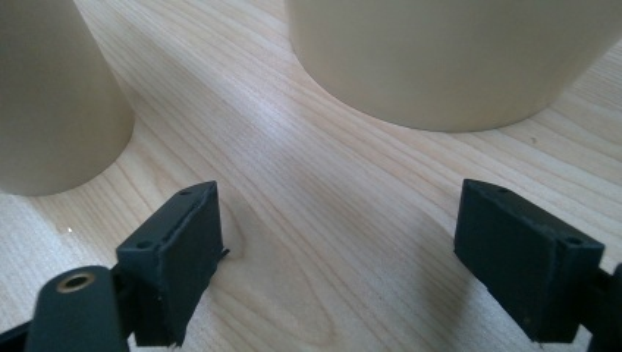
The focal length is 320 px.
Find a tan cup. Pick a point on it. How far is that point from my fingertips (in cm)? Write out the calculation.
Where the fingertips would meet: pixel (335, 194), depth ≈ 11.2 cm
Tan cup: pixel (449, 65), depth ≈ 9.9 cm
Forward = object depth − fingertip depth = 9.9 − 11.2 = -1.3 cm
Right of the fingertips ≈ 3.4 cm
Down from the fingertips ≈ -4.1 cm
Total distance = √(forward² + right² + down²) = √((-1.3)² + 3.4² + (-4.1)²) = 5.5 cm
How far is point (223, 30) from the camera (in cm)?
15.7
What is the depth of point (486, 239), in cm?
7.5
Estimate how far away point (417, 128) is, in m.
0.126
